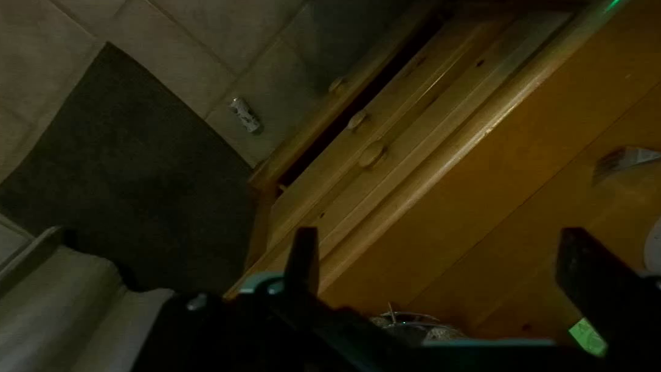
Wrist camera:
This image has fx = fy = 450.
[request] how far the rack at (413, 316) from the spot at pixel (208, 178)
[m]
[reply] The distance is about 0.899 meters.
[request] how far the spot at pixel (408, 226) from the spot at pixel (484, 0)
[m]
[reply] The distance is about 0.498 meters.
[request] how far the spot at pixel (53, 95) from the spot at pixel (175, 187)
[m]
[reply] The distance is about 0.357 meters.
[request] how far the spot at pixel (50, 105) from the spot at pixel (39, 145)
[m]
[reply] The distance is about 0.113 meters.
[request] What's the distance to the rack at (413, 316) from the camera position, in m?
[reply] Roughly 0.443 meters from the viewpoint.
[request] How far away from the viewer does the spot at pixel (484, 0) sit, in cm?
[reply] 72.8 centimeters from the camera.
